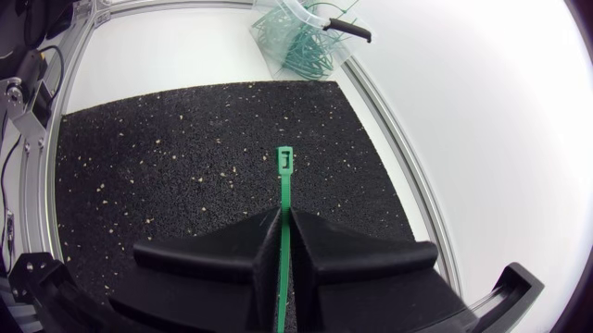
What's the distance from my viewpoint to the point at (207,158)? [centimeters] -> Close to 28 cm.
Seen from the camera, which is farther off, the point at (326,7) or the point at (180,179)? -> It's the point at (326,7).
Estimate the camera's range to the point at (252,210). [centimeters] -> Close to 27 cm.
